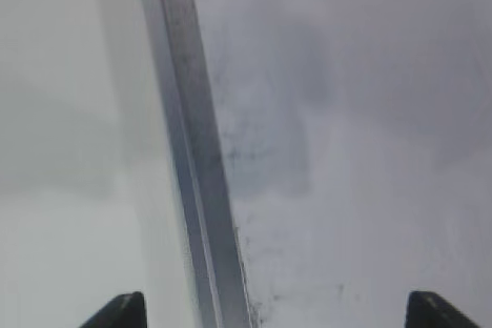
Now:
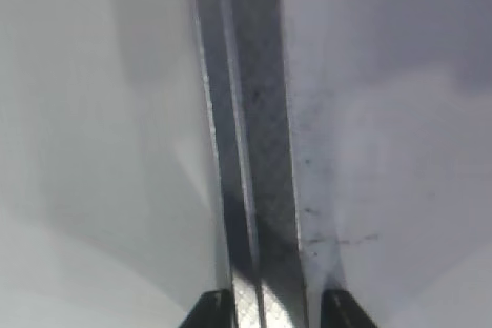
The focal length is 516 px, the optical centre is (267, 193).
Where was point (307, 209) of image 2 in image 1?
[236, 140]
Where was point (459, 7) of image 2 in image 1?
[313, 16]
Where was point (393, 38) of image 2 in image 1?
[276, 33]
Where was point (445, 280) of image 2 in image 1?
[338, 191]
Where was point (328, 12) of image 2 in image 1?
[236, 19]
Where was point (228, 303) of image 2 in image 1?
on the gripper
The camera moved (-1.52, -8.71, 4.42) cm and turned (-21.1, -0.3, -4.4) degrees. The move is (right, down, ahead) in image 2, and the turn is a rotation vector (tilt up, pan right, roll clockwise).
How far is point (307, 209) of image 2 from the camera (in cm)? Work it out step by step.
In image 1: (236, 140)
Lens distortion: small
With the camera's turn undone = (236, 140) rotated by (21.1, 0.3, 4.4) degrees = (248, -72)
Disparity in y = -72 - 209 = -281 px
Pixels from centre = -72 - 193 = -265 px
Depth = (focal length * move down - pixels from centre * move ahead) / disparity = (516 * (-8.71) - (-265) * 4.42) / (-281) = (-4494.36 - (-1171.3)) / (-281) = -3323.06 / (-281) = 11.8 cm
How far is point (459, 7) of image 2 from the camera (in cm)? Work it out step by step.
In image 1: (313, 16)
Lens distortion: small
With the camera's turn undone = (313, 16) rotated by (21.1, 0.3, 4.4) degrees = (352, -235)
Disparity in y = -235 - 7 = -242 px
Pixels from centre = -235 - 193 = -428 px
Depth = (focal length * move down - pixels from centre * move ahead) / disparity = (516 * (-8.71) - (-428) * 4.42) / (-242) = (-4494.36 - (-1891.76)) / (-242) = -2602.6 / (-242) = 10.8 cm
